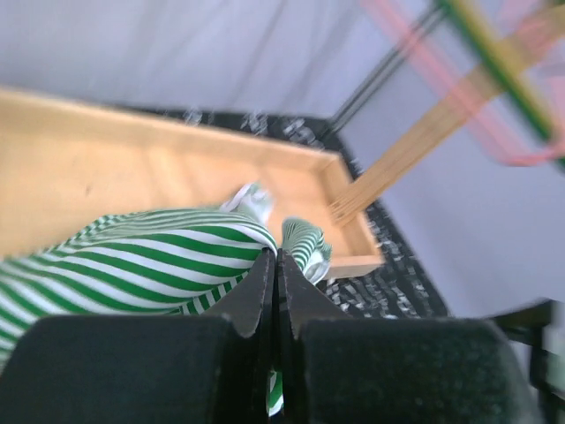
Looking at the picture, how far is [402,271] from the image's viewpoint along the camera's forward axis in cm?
67.8

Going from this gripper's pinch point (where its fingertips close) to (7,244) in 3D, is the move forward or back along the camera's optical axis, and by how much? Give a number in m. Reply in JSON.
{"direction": "forward", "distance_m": 0.199}

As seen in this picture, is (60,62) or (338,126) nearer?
(60,62)

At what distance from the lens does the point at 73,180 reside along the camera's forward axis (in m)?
0.421

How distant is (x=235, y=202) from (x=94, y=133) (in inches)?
8.28

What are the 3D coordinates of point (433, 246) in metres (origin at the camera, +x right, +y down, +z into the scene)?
(0.318, 0.065, 0.727)

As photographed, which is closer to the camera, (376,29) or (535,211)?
(535,211)

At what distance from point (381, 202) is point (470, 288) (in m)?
0.250

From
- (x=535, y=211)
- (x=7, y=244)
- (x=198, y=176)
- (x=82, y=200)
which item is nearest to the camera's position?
(x=7, y=244)

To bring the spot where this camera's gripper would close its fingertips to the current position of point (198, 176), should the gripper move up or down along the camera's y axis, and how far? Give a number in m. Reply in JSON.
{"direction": "up", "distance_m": 0.079}

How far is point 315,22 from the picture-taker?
22.27 inches

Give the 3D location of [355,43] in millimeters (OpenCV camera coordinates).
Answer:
(138, -330, 658)

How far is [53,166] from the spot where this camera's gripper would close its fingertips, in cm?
39.5

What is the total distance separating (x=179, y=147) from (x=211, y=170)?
0.198 feet

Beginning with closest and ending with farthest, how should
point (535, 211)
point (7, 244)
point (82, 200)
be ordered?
point (7, 244) → point (82, 200) → point (535, 211)

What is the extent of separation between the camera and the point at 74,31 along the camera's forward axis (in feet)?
1.340

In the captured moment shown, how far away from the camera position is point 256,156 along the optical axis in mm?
598

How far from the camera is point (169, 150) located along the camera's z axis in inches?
20.59

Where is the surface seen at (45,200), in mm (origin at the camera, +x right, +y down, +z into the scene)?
(-273, -17, 390)

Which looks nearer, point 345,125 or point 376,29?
point 376,29

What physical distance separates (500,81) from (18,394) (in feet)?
1.677

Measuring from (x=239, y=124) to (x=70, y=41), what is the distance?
0.303m

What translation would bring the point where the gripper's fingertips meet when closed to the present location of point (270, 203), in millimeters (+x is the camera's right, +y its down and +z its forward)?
(-20, -38, 418)

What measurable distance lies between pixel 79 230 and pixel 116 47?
24.5 cm

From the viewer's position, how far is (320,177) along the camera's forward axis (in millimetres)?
694

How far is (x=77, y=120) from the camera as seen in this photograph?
0.434 meters

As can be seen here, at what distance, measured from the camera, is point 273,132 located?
0.702 meters
